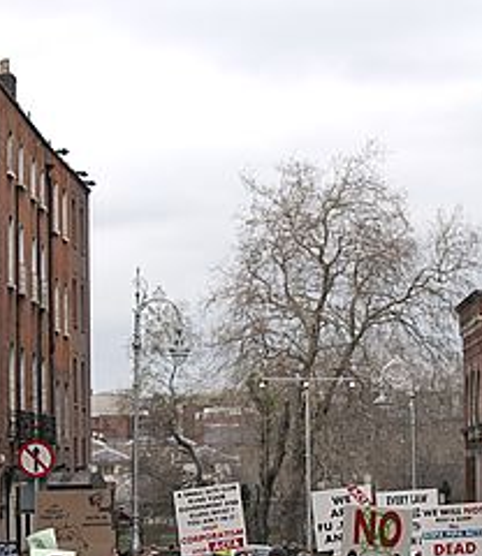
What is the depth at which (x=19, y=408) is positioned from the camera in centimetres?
6610

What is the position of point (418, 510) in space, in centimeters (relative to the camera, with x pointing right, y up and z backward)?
(204, -268, -2864)

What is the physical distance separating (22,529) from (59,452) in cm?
1215

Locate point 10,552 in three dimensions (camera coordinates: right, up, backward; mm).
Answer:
(-3033, -3617, -33016)

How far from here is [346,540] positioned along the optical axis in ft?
101

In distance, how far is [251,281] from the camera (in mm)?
79952

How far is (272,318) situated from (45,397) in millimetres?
10011

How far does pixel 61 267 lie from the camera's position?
7943 centimetres

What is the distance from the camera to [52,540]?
3280cm

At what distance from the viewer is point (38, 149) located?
74.0 meters

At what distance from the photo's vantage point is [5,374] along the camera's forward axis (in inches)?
2561

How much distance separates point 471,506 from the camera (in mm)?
28194

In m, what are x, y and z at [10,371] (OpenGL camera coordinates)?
(-6.04, -2.46, -65.80)

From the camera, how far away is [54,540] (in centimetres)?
3365

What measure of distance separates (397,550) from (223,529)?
10.9 ft
